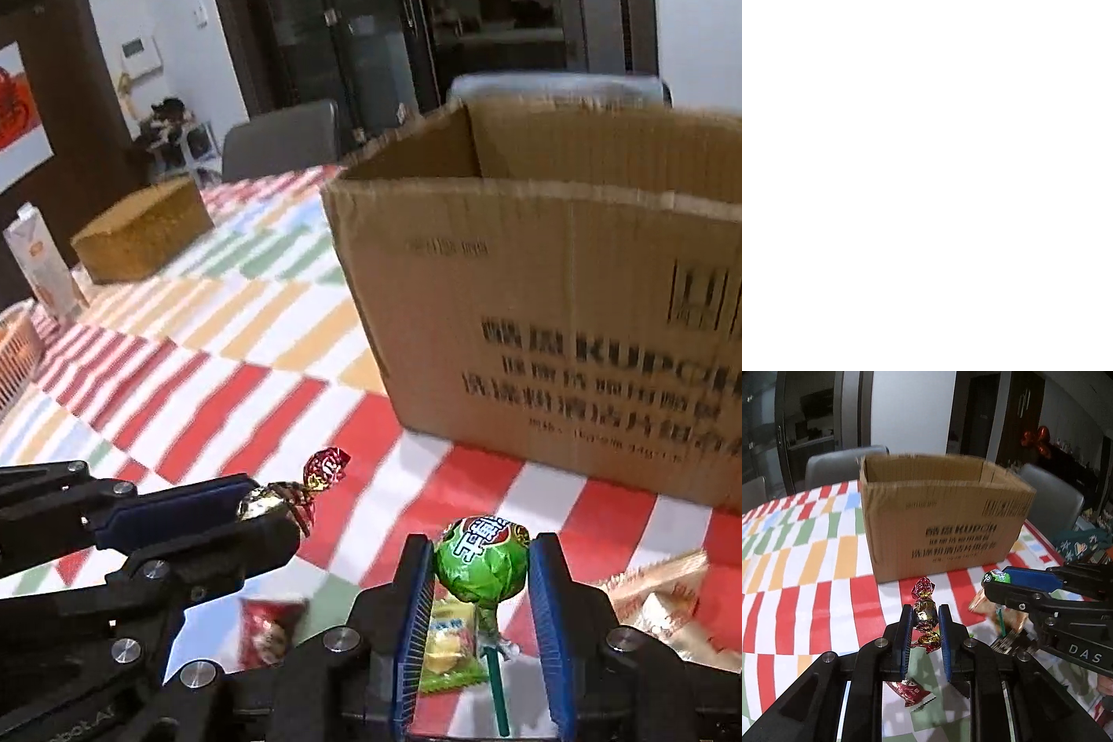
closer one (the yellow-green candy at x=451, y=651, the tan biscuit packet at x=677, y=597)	the tan biscuit packet
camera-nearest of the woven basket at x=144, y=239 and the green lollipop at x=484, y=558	the green lollipop
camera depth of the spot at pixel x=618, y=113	214 mm
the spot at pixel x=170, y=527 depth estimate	139 mm
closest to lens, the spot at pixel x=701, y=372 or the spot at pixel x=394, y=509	the spot at pixel x=701, y=372
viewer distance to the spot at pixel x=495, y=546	111 mm
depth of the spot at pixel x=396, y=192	166 mm
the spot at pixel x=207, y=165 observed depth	2001 mm
